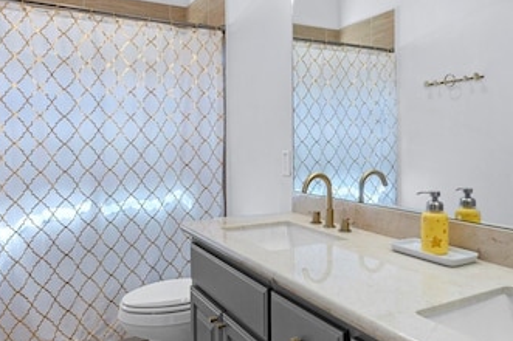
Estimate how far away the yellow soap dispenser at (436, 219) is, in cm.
127.1
